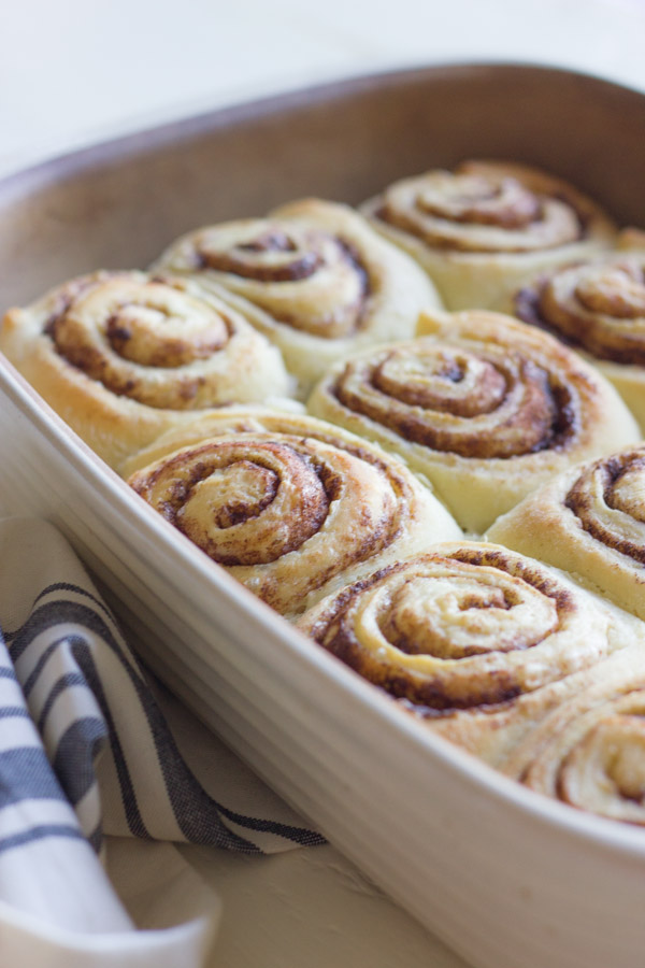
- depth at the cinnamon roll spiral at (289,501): 39.8 cm
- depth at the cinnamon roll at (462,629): 36.0 cm
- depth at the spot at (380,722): 30.7 cm
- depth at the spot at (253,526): 39.5 cm
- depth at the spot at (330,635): 36.9 cm
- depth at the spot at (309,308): 51.1 cm
